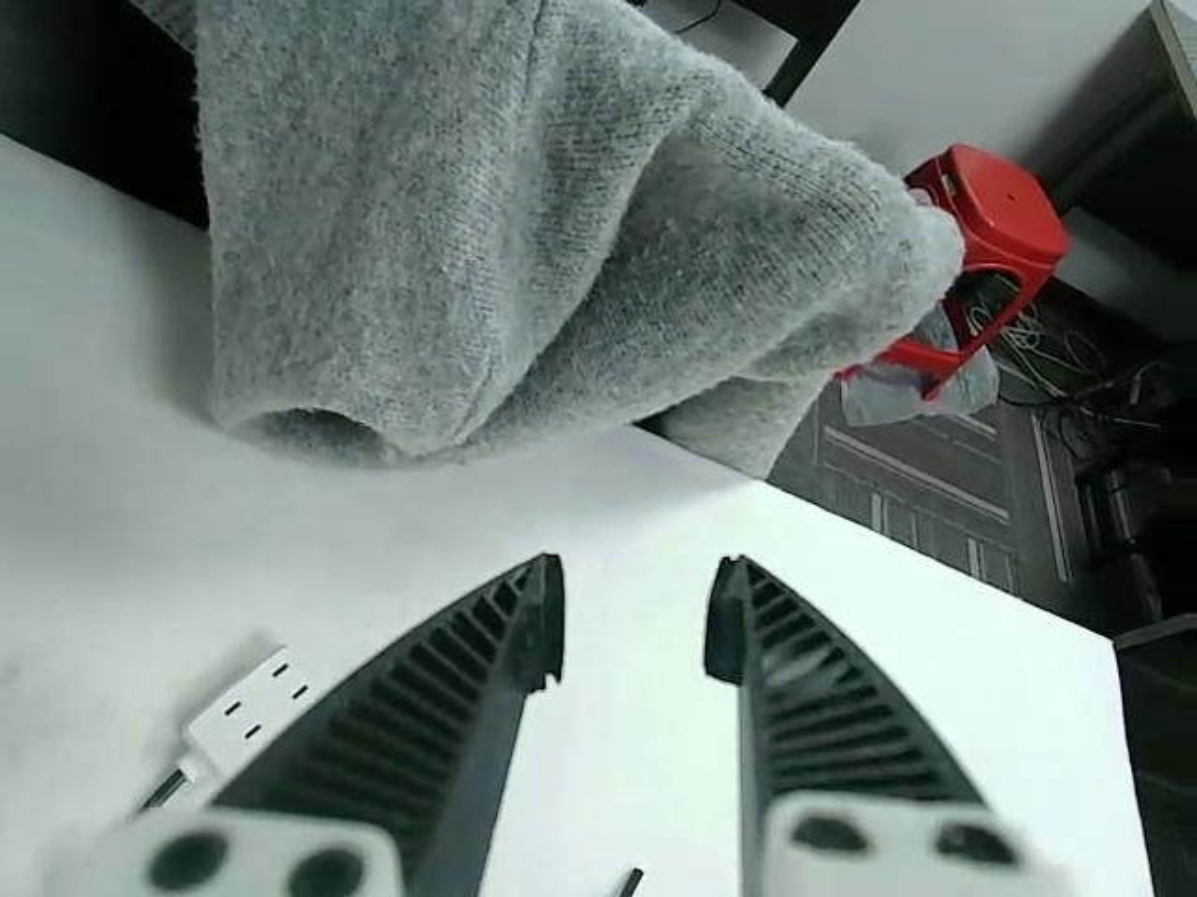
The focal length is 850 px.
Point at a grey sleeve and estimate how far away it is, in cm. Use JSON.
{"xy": [507, 243], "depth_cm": 26.4}
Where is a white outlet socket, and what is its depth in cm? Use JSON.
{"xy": [242, 705], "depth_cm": 35.3}
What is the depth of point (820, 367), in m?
0.323
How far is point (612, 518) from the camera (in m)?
0.472
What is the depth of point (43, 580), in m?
0.355
